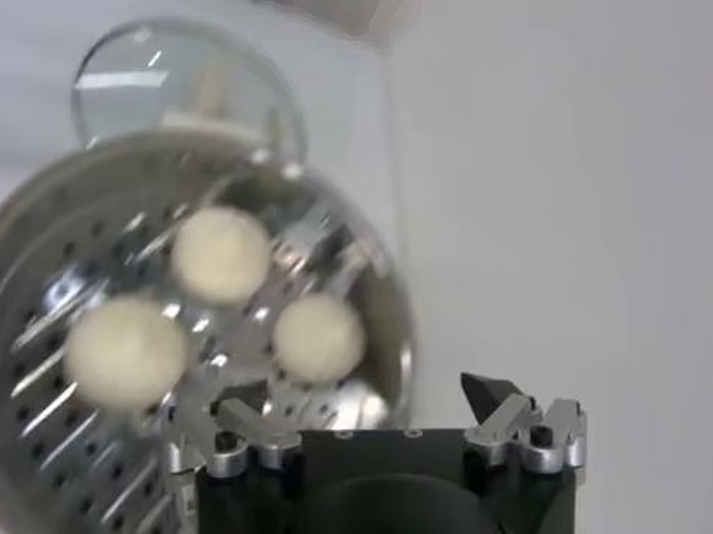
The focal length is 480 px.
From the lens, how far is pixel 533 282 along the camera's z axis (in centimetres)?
50.2

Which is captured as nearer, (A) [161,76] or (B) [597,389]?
(B) [597,389]

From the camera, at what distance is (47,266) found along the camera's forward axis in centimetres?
33.1

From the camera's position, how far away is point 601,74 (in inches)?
18.49

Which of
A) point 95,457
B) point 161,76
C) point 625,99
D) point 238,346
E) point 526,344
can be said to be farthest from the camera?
point 161,76

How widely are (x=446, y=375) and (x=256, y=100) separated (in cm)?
44.4

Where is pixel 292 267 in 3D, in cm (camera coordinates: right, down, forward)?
(-5.6, 0.1, 41.9)

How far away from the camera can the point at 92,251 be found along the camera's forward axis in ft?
1.156

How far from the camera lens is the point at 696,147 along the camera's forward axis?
1.261ft

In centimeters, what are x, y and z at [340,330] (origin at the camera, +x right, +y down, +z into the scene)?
(-1.3, 5.1, 38.3)

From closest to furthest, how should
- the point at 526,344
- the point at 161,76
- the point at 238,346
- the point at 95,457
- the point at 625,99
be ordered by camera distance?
the point at 95,457 < the point at 238,346 < the point at 625,99 < the point at 526,344 < the point at 161,76

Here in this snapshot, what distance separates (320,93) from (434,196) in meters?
0.244

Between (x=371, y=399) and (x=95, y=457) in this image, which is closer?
(x=95, y=457)

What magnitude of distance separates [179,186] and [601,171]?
1.247 feet

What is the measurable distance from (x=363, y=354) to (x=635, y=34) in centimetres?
38.3

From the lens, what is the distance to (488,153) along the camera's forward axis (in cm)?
58.9

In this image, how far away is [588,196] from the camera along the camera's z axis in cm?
46.1

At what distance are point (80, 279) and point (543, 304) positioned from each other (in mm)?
417

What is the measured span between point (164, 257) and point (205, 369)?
95 mm

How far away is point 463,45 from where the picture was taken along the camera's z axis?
659 millimetres

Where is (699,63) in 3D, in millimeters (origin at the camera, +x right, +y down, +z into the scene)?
(277, -164, 392)

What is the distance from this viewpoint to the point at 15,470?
10.91 inches

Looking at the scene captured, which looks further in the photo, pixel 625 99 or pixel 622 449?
pixel 625 99
